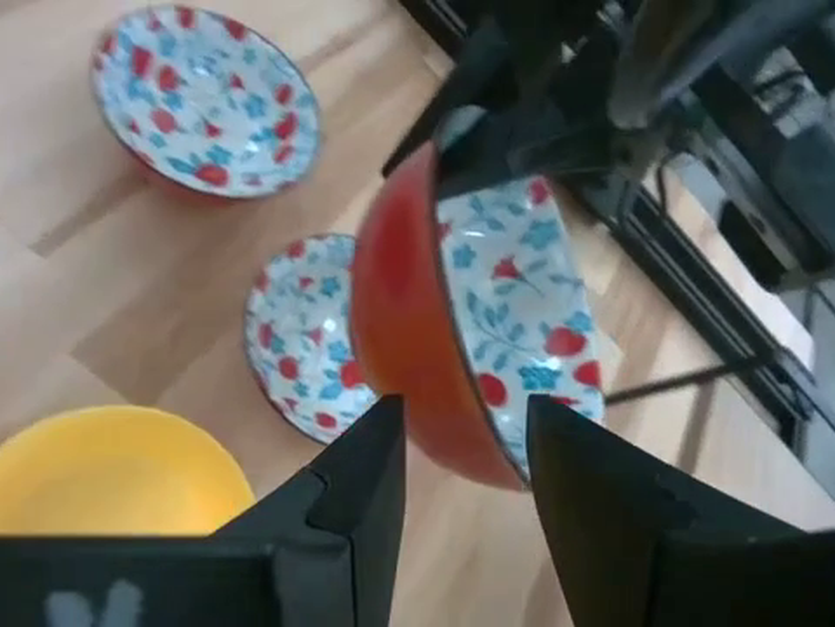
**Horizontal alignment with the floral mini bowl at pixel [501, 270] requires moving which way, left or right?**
Right

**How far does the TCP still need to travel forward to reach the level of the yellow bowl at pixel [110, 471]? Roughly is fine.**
Roughly 125 mm

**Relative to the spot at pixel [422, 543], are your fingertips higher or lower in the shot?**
Higher

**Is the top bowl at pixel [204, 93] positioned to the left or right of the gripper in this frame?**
Left

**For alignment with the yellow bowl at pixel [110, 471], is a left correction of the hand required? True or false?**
True

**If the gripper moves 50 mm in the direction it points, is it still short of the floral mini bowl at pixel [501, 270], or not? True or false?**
True

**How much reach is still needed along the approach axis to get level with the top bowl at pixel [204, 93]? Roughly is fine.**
Roughly 277 mm

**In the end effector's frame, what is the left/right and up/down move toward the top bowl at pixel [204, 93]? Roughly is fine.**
137 mm left, 63 mm up

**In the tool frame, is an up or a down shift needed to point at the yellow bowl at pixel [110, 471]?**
Down

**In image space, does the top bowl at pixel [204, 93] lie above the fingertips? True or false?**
True

